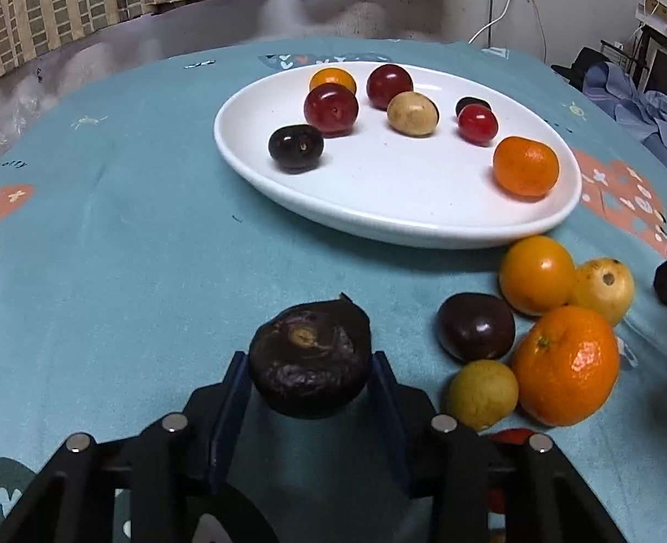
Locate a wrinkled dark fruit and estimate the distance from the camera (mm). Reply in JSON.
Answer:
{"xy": [309, 359], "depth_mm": 105}

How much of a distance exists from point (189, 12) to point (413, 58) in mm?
725

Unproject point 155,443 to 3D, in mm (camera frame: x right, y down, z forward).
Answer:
(-41, 41, 64)

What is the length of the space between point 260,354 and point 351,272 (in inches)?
2.54

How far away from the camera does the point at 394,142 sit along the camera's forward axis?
0.23 metres

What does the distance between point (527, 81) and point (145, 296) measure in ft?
1.73

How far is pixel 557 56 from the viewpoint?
885 millimetres

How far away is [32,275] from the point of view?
142mm

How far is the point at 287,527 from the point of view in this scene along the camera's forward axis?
86 millimetres

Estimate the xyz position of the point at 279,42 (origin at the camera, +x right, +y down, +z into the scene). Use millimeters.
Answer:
(-79, -367, 444)

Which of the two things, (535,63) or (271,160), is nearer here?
(271,160)

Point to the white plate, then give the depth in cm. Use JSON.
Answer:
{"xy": [396, 222], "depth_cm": 13.0}

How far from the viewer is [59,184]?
20.1 centimetres

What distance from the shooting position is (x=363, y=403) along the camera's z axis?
0.12m

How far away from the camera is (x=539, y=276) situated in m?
0.12

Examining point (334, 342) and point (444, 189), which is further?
point (444, 189)

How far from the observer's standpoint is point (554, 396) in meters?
0.09

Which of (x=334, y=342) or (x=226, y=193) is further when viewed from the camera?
(x=226, y=193)

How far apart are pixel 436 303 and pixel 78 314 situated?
6.84 inches
